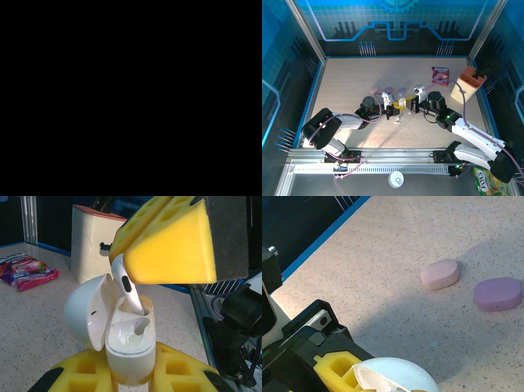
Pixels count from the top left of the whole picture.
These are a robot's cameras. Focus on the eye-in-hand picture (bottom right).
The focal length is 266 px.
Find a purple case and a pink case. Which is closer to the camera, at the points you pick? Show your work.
Purple case: at (497, 293), depth: about 33.7 cm
Pink case: at (439, 273), depth: about 40.2 cm
Compare the depths: 33.7 < 40.2
Closer to the camera: purple case
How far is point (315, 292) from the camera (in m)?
0.569
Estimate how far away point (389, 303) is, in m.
0.448
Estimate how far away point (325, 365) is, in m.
0.143
